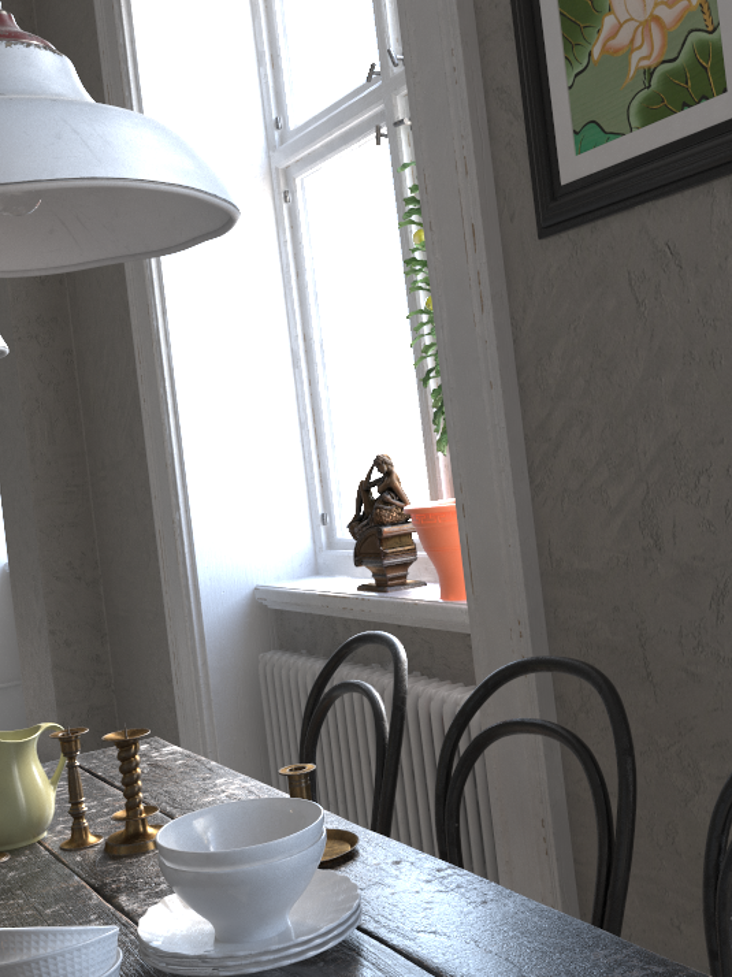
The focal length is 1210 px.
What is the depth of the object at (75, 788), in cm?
174.0
